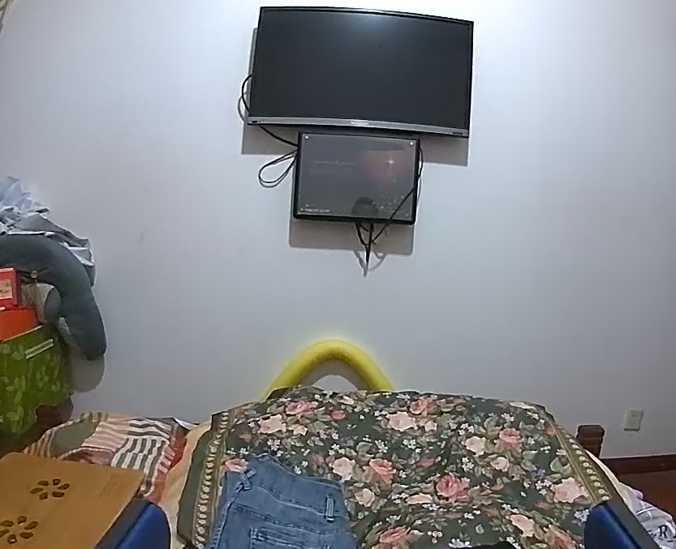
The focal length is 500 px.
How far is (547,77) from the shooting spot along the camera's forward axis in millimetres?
1641

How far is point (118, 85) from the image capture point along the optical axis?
1.635 meters

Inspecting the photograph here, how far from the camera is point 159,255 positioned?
1.694 metres

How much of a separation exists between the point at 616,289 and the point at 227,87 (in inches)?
63.65

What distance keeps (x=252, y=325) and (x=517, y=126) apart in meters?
1.172

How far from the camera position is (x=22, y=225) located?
149.4 centimetres

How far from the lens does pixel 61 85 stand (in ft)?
5.339

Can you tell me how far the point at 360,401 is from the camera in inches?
40.49

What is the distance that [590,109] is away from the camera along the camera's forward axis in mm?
1653

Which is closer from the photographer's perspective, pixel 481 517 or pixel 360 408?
pixel 481 517

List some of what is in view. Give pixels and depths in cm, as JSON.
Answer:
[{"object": "tv", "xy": [359, 71], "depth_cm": 157.3}, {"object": "lap desk", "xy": [10, 538], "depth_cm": 57.5}, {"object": "bedspread", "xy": [440, 456], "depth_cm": 86.5}, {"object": "smaller screen", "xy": [358, 177], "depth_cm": 160.1}]

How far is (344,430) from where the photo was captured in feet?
3.036

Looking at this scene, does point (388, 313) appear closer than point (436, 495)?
No

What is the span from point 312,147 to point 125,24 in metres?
0.917

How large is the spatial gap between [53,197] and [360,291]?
3.984 ft

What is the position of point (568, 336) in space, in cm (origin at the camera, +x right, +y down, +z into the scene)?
(87.0, 21.5, 173.8)

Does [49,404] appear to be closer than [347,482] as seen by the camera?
No

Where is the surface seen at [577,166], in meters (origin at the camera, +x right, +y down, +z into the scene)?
(0.867, -0.430, 1.674)
